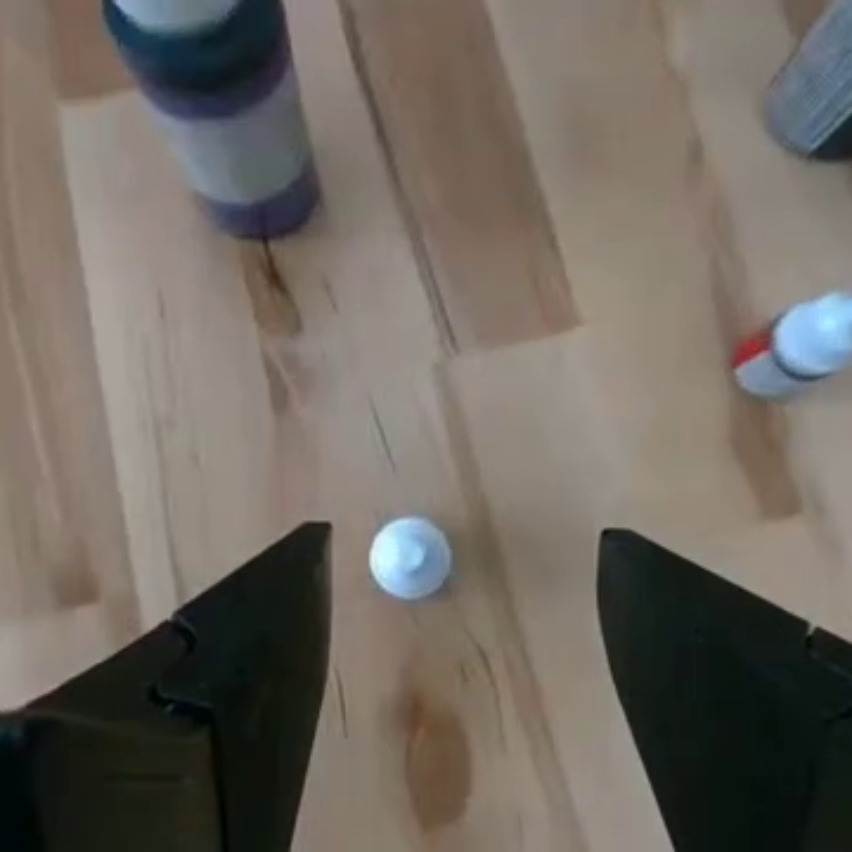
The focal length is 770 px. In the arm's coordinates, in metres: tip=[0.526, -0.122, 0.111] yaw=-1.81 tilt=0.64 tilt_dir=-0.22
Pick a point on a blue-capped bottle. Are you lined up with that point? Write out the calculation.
Blue-capped bottle: at (202, 46)
Where the gripper would land if lowered straight down: (456, 610)
Gap right in the picture: about -0.049 m
Gap up in the picture: about 0.097 m
Picture right, in the arm's axes = (cos(yaw), sin(yaw)) = (cos(-1.81), sin(-1.81)) = (-0.237, -0.972)
Picture up, in the arm's axes = (-sin(yaw), cos(yaw)) = (0.972, -0.237)
Move = gap right * picture right + gap up * picture up = -0.049 * (-0.237, -0.972) + 0.097 * (0.972, -0.237) = (0.106, 0.025) m
New position = tip + move = (0.526, -0.122) + (0.106, 0.025) = (0.632, -0.097) m
Length of the move = sqrt(0.106^2 + 0.025^2) = 0.109 m
Lined up (within 0.02 m)? 0.109 >= 0.02, so no
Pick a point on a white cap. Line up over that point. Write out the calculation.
White cap: at (412, 552)
Where the gripper would land if lowered straight down: (456, 610)
Gap right in the picture: about -0.011 m
Gap up in the picture: about 0.010 m
Picture right, in the arm's axes = (cos(yaw), sin(yaw)) = (cos(-1.81), sin(-1.81)) = (-0.237, -0.972)
Picture up, in the arm's axes = (-sin(yaw), cos(yaw)) = (0.972, -0.237)
Move = gap right * picture right + gap up * picture up = -0.011 * (-0.237, -0.972) + 0.010 * (0.972, -0.237) = (0.012, 0.008) m
New position = tip + move = (0.526, -0.122) + (0.012, 0.008) = (0.538, -0.114) m
Length of the move = sqrt(0.012^2 + 0.008^2) = 0.014 m
Lined up before the move (within 0.02 m)? 0.014 < 0.02, so yes
